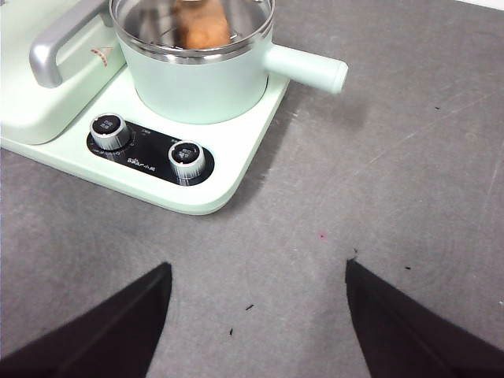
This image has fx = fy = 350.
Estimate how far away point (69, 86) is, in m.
0.357
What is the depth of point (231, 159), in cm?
35.7
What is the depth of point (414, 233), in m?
0.382
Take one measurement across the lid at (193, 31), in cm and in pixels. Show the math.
Real size ~ 13.5 cm
Edges: (117, 31), (268, 31)
Size in pixels = 268 - 117 = 151 px
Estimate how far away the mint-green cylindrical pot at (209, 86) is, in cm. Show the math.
Real size ~ 20.8 cm
Edges: (127, 61), (342, 61)
Size in pixels = 342 - 127 = 215 px
Distance from the camera = focal length * real size / size in pixels = 350 * 20.8 / 215 = 33.9 cm
